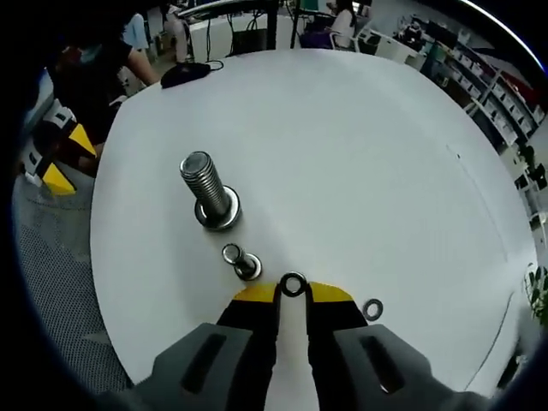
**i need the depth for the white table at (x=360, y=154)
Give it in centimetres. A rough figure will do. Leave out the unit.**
19

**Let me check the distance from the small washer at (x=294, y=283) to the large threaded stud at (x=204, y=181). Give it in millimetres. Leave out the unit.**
92

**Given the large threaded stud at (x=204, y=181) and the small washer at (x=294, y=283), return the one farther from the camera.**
small washer

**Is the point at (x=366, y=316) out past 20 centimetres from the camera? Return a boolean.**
false

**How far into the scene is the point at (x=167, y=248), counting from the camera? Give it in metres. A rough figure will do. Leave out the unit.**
0.13

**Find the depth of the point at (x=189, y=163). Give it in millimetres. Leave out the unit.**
85

